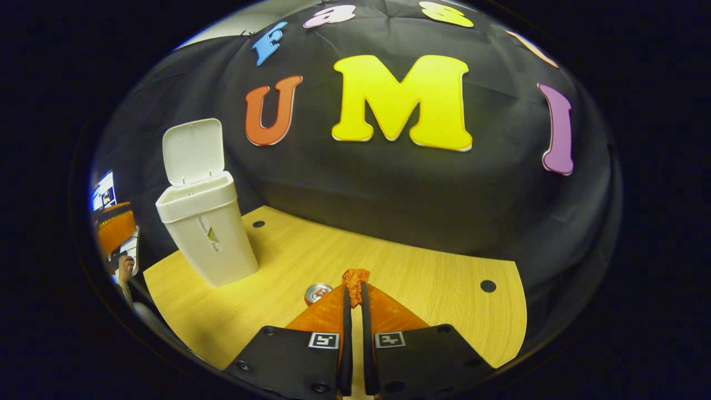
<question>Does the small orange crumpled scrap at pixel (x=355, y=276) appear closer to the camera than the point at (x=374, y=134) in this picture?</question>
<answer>Yes.</answer>
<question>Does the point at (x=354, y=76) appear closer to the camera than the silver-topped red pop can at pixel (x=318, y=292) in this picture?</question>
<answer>No.</answer>
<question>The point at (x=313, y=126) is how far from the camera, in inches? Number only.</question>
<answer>19.0</answer>
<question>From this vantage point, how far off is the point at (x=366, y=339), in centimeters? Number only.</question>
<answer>6.2</answer>
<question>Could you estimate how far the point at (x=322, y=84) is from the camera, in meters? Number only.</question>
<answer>0.418</answer>
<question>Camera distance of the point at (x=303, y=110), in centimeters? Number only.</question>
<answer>47.3</answer>
